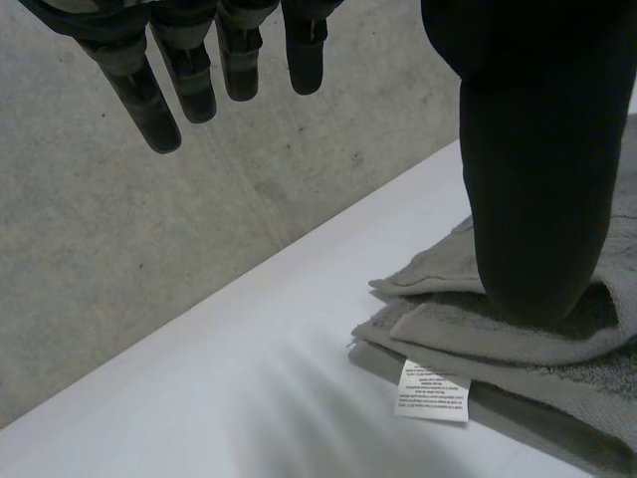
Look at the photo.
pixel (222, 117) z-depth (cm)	63.6
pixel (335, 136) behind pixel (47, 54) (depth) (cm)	18.7
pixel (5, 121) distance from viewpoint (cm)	52.1
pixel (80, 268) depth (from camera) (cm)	57.1
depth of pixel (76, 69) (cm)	54.9
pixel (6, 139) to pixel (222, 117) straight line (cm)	29.5
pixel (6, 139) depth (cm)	52.3
